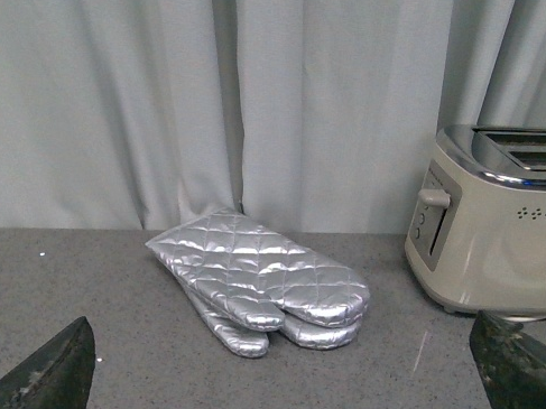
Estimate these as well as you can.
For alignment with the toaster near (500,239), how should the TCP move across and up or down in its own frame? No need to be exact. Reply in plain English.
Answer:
The in-plane displacement from the gripper axis to the toaster near (500,239) amounts to 27cm to the right and 16cm down.
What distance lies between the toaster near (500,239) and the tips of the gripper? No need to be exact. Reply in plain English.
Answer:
The toaster near (500,239) sits 45cm from the gripper's fingertips.
